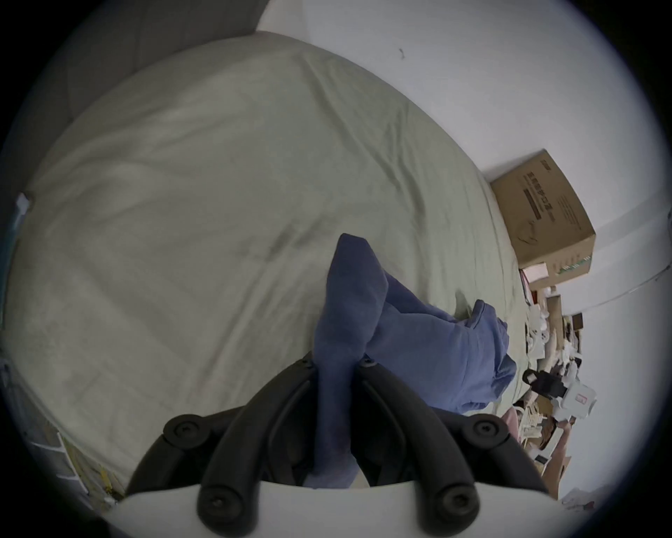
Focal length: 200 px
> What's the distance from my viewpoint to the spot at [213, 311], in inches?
4.8 inches
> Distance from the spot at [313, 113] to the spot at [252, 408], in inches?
13.7 inches
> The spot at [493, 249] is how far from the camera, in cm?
47.9 centimetres
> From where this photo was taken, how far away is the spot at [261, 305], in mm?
140 millimetres
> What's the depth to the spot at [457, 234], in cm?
34.7 centimetres
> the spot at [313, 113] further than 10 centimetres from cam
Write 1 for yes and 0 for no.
1
